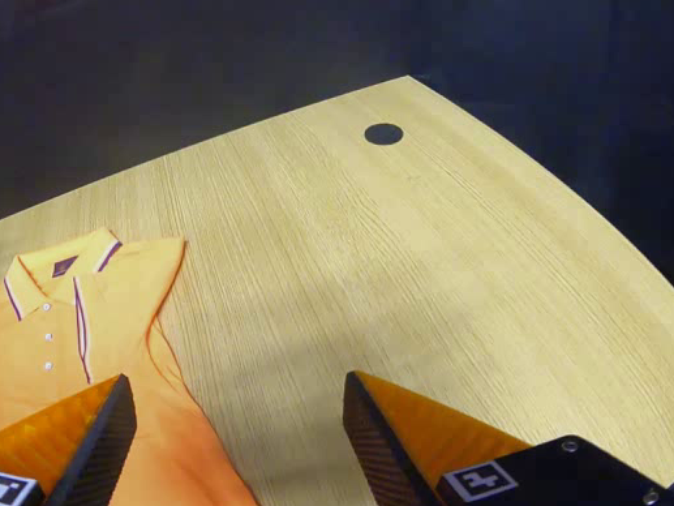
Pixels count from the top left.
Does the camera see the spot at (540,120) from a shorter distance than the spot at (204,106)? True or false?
False.
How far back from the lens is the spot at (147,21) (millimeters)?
That's 387 millimetres.
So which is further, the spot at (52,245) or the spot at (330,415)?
The spot at (52,245), by depth.
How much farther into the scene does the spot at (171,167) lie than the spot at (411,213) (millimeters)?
The spot at (171,167) is farther by 111 millimetres.
